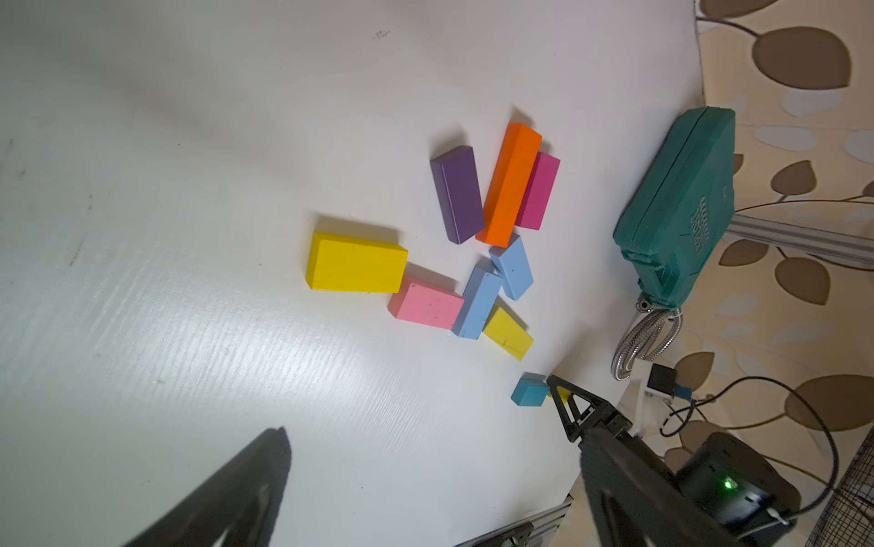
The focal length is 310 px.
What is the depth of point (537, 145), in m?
0.244
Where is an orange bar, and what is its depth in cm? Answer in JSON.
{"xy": [520, 147], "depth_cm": 23.5}
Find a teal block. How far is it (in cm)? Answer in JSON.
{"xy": [529, 394], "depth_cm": 38.3}
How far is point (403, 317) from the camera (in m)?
0.227
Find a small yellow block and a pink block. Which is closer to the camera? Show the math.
Small yellow block: at (353, 265), depth ~ 18.7 cm
Pink block: at (538, 190), depth ~ 26.3 cm
Comparison: 18.7 < 26.3
Closer to the camera: small yellow block
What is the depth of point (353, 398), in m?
0.241
